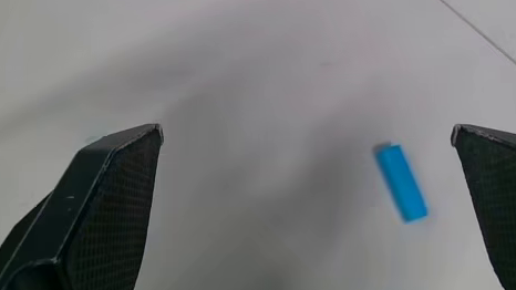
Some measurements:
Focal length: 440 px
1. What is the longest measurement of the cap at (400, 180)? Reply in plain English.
In the real world, the longest dimension of the cap at (400, 180) is about 3.7 centimeters.
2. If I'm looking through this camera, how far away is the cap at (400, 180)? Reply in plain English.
The estimated depth of the cap at (400, 180) from the camera is 18.3 centimeters.
